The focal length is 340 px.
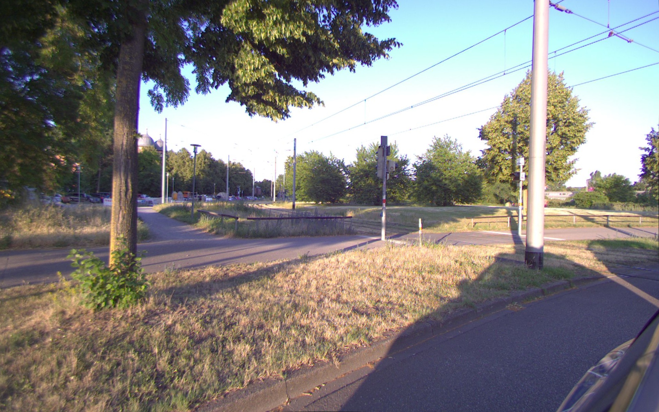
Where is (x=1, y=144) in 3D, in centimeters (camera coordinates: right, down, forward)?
(-1686, -292, 1778)

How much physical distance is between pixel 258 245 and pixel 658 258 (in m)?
11.3

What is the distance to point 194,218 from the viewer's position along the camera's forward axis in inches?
750

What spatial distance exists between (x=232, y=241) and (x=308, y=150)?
4630 centimetres

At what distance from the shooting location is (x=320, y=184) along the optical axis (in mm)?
52153

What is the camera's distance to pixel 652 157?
2402cm

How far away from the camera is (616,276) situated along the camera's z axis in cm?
698

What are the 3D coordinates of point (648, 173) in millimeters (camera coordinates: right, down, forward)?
(24503, -2080, 25827)

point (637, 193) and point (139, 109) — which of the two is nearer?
point (139, 109)

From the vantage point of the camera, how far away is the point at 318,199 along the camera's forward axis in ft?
170

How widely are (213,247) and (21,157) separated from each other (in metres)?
16.1

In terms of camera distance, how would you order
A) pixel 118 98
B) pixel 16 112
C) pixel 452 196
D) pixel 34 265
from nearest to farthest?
pixel 118 98 → pixel 34 265 → pixel 16 112 → pixel 452 196

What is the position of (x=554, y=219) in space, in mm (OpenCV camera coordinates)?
(15498, 1105, 23011)

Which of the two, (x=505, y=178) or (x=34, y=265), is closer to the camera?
(x=34, y=265)

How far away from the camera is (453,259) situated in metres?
7.58

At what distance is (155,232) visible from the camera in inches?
487

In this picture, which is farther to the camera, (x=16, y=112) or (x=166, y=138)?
(x=166, y=138)

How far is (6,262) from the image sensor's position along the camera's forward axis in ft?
21.8

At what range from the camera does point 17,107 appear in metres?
15.7

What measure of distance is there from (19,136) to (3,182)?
326 centimetres

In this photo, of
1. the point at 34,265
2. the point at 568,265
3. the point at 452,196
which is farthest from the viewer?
the point at 452,196

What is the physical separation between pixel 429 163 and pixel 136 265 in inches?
1768

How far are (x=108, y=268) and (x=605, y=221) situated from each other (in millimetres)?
26797
